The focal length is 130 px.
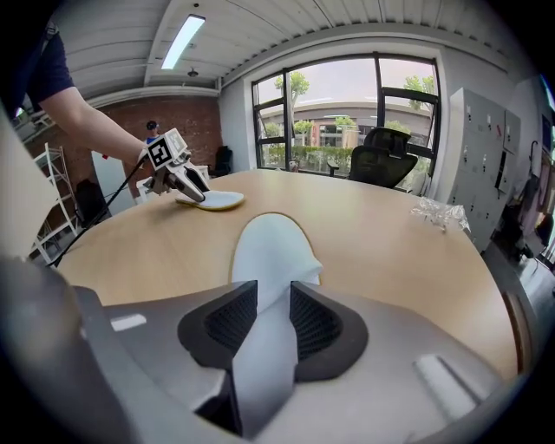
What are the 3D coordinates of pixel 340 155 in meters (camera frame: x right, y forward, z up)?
(1.147, 2.085, 1.099)

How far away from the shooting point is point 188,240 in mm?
182

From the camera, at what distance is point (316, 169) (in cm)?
246.5

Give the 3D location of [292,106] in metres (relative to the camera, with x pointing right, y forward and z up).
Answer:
(0.311, 2.091, 2.171)

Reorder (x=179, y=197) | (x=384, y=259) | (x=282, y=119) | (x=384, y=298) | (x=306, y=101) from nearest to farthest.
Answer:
1. (x=384, y=298)
2. (x=384, y=259)
3. (x=179, y=197)
4. (x=306, y=101)
5. (x=282, y=119)

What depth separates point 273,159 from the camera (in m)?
2.905

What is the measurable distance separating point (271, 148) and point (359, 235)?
3.087 metres

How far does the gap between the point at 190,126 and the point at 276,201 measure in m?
3.697

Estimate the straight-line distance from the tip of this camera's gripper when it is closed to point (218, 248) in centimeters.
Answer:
9.7

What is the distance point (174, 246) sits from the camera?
0.552ft

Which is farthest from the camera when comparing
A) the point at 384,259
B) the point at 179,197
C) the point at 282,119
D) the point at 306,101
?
the point at 282,119

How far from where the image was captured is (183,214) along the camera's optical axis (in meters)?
0.265

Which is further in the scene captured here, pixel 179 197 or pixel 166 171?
pixel 179 197

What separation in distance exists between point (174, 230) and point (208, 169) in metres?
3.622

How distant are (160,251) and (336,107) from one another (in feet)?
9.012

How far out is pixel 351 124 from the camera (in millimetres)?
1720

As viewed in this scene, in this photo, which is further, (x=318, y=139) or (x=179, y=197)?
(x=318, y=139)

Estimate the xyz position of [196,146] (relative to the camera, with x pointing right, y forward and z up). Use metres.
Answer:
(-2.045, 2.756, 1.765)

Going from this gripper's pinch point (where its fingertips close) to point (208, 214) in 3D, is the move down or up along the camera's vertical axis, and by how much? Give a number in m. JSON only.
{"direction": "up", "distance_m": 0.057}

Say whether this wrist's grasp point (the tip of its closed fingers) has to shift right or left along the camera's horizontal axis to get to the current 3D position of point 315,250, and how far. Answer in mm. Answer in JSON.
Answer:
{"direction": "right", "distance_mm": 57}

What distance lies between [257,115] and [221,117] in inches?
46.16

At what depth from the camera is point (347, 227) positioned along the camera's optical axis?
0.204 metres

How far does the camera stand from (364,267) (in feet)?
0.427

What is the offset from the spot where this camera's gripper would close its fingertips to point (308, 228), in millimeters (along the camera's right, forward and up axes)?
(58, 100, 33)

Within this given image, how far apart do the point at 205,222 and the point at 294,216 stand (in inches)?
6.74

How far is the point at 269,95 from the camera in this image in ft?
7.245

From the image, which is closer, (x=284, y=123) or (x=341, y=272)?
(x=341, y=272)
